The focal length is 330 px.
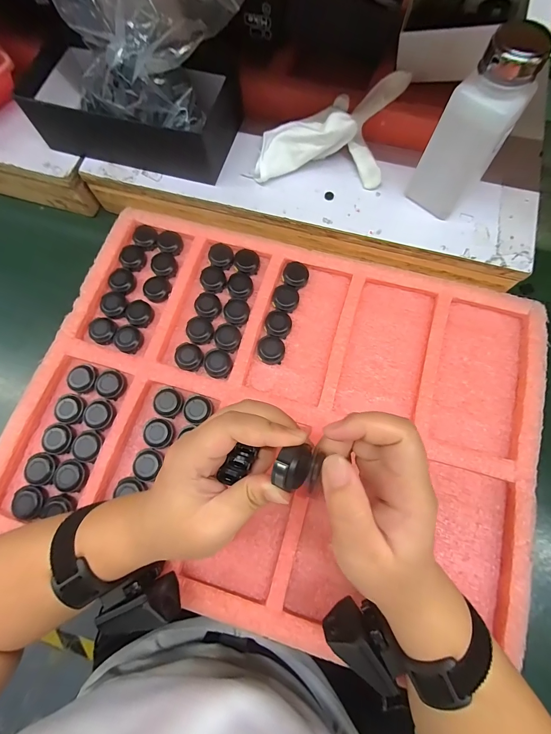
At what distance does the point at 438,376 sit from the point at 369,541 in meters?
0.233

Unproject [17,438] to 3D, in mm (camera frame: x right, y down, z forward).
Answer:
(-256, 71, 323)

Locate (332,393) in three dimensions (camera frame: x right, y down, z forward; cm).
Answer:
(5.8, 2.7, 33.4)

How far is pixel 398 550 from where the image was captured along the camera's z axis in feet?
0.549

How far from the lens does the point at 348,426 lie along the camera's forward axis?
0.173 metres

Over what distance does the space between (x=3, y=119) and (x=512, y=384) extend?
2.116 feet

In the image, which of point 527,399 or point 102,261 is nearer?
point 527,399

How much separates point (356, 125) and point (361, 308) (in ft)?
0.590

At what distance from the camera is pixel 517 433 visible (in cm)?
31.7

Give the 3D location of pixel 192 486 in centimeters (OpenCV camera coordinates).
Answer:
(-4.9, 7.0, 19.0)

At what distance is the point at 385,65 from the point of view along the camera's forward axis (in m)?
0.348

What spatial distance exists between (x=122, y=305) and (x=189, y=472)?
25.3 cm

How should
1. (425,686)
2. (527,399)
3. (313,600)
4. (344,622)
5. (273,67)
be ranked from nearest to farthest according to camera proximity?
1. (425,686)
2. (344,622)
3. (313,600)
4. (527,399)
5. (273,67)

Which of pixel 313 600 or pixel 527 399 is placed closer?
pixel 313 600

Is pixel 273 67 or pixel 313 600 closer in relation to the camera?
pixel 313 600

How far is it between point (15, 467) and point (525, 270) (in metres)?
0.542

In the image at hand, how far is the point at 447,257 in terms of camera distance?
0.334 metres

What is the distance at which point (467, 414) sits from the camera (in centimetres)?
33.1

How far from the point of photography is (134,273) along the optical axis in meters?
0.384

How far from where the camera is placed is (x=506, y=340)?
1.160 ft

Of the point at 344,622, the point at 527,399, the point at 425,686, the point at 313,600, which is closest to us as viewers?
the point at 425,686

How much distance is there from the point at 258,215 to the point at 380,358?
203 mm

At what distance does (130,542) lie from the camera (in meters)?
0.221
